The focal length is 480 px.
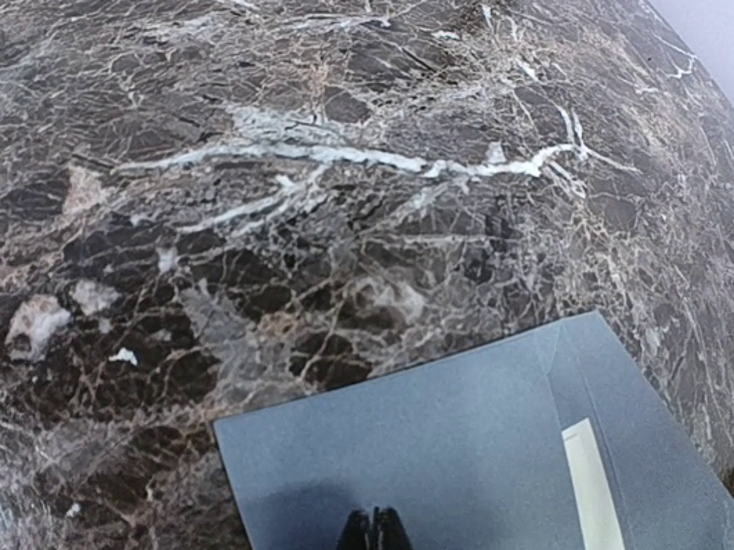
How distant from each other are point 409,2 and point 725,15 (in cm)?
51.2

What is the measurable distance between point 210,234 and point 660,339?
0.170 m

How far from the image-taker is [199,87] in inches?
5.12

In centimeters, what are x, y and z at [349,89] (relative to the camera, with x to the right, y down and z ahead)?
(-0.6, -6.3, 15.3)

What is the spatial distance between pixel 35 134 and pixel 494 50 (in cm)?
19.3

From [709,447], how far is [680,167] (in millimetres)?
171

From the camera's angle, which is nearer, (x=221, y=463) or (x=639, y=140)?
(x=221, y=463)

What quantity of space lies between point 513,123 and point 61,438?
0.187 meters

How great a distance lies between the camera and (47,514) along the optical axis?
7.3 centimetres

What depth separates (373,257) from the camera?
12.8 centimetres

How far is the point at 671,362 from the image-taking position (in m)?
0.163

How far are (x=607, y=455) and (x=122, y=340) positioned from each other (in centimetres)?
14.2

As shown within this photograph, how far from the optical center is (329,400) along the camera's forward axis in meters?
0.107

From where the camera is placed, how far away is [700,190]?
244mm

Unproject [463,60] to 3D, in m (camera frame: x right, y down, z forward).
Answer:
(0.042, -0.093, 0.189)

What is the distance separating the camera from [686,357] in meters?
0.170

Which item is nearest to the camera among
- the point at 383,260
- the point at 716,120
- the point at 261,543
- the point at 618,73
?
the point at 261,543

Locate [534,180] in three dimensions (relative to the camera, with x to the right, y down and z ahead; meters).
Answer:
(0.064, -0.036, 0.171)

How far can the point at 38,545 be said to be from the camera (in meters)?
0.069

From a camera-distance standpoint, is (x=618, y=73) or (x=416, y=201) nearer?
(x=416, y=201)

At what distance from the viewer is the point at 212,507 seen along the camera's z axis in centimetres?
8.8

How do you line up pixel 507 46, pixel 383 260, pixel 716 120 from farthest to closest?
pixel 716 120 → pixel 507 46 → pixel 383 260

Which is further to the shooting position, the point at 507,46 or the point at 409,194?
the point at 507,46
